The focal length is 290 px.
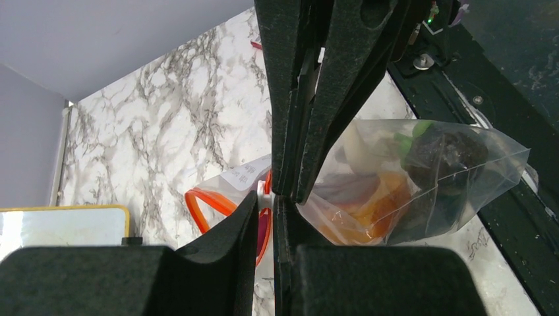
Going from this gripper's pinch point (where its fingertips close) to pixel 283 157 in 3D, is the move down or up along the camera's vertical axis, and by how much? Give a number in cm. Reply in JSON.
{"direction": "up", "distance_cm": 2.0}

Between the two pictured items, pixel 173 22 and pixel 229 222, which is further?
pixel 173 22

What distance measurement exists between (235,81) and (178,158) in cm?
18.6

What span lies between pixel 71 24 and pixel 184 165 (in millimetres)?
430

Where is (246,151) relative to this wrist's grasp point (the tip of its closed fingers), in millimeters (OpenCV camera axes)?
(-53, -36, 340)

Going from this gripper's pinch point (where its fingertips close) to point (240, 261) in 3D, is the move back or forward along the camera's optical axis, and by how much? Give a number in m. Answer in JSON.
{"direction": "back", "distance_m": 0.072}

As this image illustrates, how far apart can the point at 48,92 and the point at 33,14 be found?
21.7cm

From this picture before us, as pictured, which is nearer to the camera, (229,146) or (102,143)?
(229,146)

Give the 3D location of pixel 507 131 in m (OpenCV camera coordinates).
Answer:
(0.285, -0.038, 0.358)

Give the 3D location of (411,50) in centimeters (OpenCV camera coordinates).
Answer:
(20.3, -17.5, 44.6)

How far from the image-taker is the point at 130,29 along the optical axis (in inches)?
26.08

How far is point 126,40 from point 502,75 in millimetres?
758

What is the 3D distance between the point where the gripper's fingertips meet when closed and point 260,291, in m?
0.287

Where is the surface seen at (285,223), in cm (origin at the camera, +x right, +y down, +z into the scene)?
(0.1, 2.1, 9.7)

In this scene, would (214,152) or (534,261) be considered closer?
(534,261)

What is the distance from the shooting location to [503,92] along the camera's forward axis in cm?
37.9

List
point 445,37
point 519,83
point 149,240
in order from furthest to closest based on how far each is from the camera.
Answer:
point 149,240
point 445,37
point 519,83

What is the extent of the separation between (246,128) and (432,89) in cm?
30.3

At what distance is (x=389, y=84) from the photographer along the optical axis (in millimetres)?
445

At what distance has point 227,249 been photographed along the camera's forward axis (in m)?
0.073

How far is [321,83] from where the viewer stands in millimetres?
95

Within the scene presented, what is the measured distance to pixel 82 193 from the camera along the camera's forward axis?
0.591 m

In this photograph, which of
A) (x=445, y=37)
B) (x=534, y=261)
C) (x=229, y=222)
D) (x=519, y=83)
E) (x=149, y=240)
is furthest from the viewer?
(x=149, y=240)

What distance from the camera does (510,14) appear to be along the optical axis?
420 mm

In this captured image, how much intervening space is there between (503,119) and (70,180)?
0.802m

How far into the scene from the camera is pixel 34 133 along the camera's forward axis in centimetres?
66.3

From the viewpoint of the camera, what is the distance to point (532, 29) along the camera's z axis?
400 millimetres
